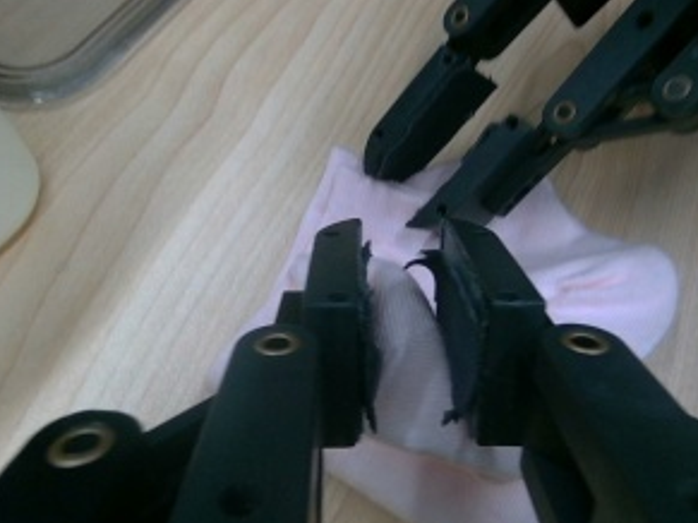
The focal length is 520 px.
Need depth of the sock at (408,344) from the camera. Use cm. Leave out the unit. 9.2
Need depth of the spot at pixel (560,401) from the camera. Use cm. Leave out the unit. 6.2
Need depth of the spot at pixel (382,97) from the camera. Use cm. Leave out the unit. 19.2
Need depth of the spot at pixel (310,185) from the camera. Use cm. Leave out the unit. 17.2
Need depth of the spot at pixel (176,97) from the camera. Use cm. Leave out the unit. 19.4
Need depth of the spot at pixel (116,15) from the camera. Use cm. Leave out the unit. 21.6
